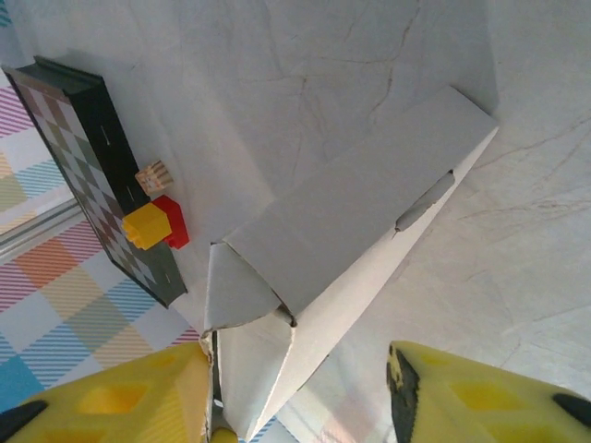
> Test item: indicate whether the small tab notch located at (425, 197) is located left or right of the gripper.
Right.
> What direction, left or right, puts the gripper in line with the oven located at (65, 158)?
I can't spot any oven.
